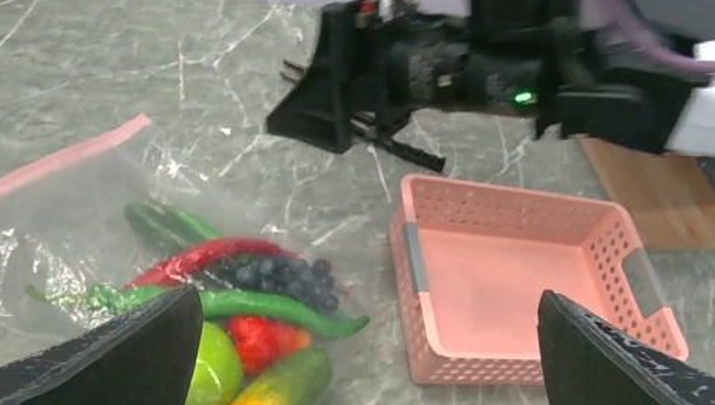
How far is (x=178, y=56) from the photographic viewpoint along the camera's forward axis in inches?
30.65

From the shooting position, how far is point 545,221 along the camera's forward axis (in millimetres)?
730

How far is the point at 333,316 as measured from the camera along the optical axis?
1.817 ft

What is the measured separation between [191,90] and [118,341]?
0.677 meters

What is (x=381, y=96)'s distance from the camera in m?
0.431

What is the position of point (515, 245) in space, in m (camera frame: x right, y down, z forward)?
(0.194, 0.053, 0.748)

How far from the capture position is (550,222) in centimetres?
73.5

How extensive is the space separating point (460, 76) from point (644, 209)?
583 millimetres

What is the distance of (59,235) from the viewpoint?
0.580 m

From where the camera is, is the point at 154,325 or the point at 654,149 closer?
the point at 154,325

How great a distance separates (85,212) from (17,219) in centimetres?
5.6

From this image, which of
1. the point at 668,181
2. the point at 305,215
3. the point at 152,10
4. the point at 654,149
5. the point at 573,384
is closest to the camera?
the point at 573,384

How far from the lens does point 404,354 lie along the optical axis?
0.609 m

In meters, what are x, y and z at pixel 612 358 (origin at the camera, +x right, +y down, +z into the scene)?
(0.042, 0.025, 0.097)

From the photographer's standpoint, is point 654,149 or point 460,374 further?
point 460,374

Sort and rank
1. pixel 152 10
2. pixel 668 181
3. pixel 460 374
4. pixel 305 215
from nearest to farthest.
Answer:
pixel 460 374 < pixel 305 215 < pixel 152 10 < pixel 668 181

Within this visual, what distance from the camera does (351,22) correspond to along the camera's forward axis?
0.407 m

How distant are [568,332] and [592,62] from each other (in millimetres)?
299

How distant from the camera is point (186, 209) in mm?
640

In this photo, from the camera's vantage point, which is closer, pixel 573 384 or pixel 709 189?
pixel 573 384

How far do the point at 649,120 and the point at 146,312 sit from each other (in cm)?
33.3

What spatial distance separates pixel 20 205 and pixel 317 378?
0.321 metres

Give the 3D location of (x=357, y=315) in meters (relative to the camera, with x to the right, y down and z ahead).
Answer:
(0.001, 0.114, 0.617)
